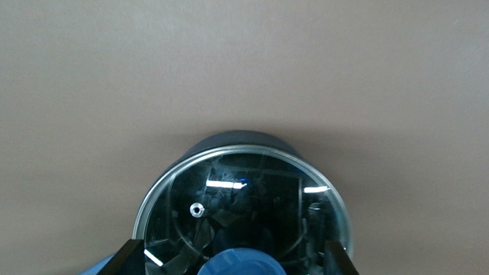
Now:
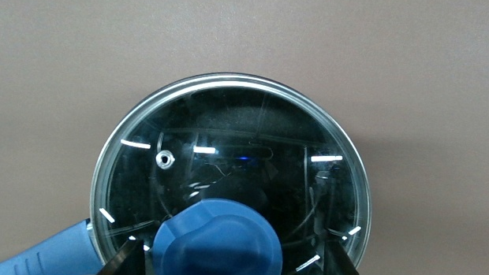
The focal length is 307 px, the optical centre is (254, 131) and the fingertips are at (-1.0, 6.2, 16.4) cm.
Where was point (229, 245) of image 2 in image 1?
out of view
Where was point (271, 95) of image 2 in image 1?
[267, 155]
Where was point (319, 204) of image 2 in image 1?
[311, 231]
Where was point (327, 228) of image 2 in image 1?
[318, 251]
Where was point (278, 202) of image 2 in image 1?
[276, 227]
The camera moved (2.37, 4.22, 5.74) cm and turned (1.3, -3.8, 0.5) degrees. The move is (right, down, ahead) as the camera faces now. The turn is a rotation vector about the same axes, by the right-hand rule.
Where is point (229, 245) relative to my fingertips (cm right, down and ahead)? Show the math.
Same point in image 1: out of view, so can't triangulate
Depth by eye ≈ 13.8 cm
Right of the camera = (x - centre x) · depth / focal length = (229 - 254) · 13.8 / 307 = -1.1 cm
Down from the camera = (y - centre y) · depth / focal length = (245 - 131) · 13.8 / 307 = 5.1 cm
From the fingertips = (right, down, depth) - fingertips = (-1.1, 5.1, 13.8) - (-1.0, 6.2, 16.4) = (-0.1, -1.1, -2.6) cm
Between the fingers? maybe
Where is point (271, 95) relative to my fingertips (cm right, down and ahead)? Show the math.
Same point in image 1: (267, 155)
Lens distortion: small
Without the rotation = (267, 155) rotated by (-1.3, 3.8, -0.5) degrees = (288, 162)
Parallax in y = 162 - 95 = 67 px
Pixels from centre = 162 - 131 = 31 px
Depth = (focal length · move down - pixels from centre · move ahead) / parallax = (307 · 4.22 - 31 · 5.74) / 67 = (1295.54 - 177.94) / 67 = 1117.6 / 67 = 16.7 cm
Right of the camera = (x - centre x) · depth / focal length = (271 - 254) · 16.7 / 307 = 0.9 cm
Down from the camera = (y - centre y) · depth / focal length = (95 - 131) · 16.7 / 307 = -2.0 cm
From the fingertips = (right, down, depth) - fingertips = (0.9, -2.0, 16.7) - (-1.0, 6.2, 16.4) = (1.9, -8.2, 0.3) cm
Between the fingers? no
